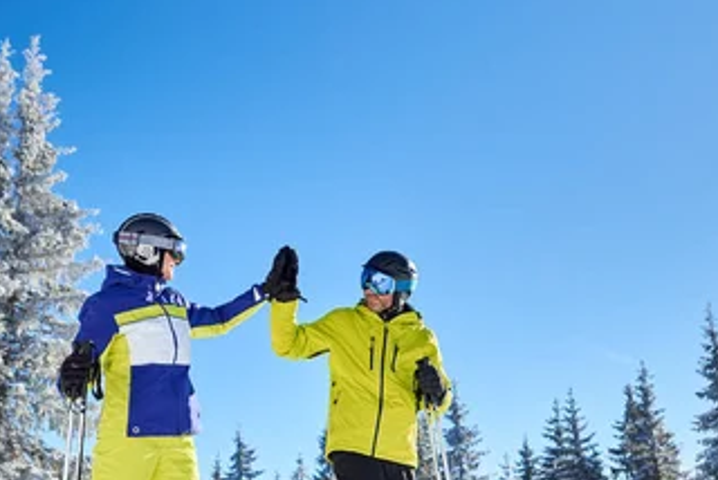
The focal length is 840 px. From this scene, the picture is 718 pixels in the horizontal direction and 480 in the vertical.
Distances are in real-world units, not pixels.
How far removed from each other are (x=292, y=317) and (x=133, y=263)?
973 mm

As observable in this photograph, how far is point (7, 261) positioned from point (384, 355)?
1342cm

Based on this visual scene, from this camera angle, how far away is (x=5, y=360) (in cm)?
1553

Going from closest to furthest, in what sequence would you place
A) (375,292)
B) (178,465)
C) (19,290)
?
(178,465) → (375,292) → (19,290)

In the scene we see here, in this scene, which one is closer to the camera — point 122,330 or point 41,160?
point 122,330

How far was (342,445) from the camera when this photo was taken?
476 cm

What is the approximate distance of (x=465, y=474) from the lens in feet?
98.6

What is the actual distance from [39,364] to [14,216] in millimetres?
3676

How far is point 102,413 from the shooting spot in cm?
440

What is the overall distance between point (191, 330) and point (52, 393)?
1177cm

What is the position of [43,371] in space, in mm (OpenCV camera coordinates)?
(-5909, 2461, 15484)

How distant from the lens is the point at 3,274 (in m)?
15.6

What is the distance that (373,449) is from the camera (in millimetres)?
4717

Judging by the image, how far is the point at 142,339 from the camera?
14.8ft

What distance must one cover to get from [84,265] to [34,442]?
12.0 ft

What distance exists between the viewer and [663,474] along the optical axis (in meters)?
29.2

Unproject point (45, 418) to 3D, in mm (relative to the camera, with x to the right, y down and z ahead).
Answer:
(-5921, 3372, 15544)

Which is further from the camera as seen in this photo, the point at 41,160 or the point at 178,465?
the point at 41,160

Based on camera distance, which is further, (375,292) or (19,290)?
(19,290)

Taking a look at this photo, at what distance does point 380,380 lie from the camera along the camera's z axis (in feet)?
16.1

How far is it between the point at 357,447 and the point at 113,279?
5.53ft

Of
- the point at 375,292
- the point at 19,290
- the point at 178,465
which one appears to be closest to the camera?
the point at 178,465

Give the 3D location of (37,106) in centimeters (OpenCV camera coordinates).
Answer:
(-696, -285, 1839)
